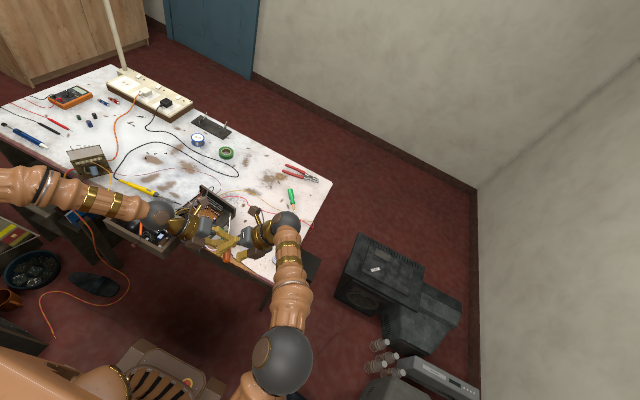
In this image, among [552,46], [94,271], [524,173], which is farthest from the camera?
[524,173]

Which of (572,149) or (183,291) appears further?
(572,149)

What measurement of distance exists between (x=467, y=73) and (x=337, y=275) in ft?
6.064

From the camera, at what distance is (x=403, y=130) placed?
2.609 meters

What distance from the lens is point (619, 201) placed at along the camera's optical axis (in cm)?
136.1

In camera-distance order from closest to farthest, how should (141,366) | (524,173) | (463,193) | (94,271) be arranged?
(141,366) < (94,271) < (524,173) < (463,193)

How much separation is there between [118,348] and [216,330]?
1.422 ft

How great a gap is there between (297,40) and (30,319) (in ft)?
8.444

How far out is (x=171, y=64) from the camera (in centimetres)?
261.1

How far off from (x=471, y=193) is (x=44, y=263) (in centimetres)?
332.7

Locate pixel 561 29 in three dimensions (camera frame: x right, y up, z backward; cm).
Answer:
(157.0, 110.8, -173.6)

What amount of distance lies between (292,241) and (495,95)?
2.317 metres

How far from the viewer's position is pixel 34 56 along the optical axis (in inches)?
73.74

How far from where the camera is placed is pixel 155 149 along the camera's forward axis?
108.2cm

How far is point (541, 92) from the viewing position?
199.9 cm

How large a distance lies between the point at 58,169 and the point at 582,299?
2.287 meters

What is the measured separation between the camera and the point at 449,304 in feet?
5.132

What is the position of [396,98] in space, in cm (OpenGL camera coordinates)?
(69.5, 92.2, -242.7)

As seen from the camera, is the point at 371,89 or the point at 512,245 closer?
the point at 512,245

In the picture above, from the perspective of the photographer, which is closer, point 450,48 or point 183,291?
point 183,291

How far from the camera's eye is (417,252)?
2.151 m

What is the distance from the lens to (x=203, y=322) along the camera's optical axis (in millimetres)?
1431

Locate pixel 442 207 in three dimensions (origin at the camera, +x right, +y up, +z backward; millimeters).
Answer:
(1177, -72, -2567)
